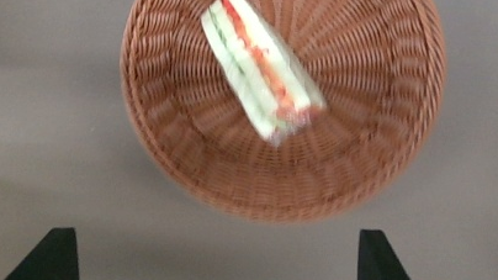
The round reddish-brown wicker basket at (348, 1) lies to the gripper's right.
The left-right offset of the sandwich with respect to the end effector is 0.031 meters right.
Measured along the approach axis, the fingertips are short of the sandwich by 0.209 meters.
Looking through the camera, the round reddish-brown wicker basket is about 0.458 meters away.
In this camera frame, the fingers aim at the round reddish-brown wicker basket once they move up.
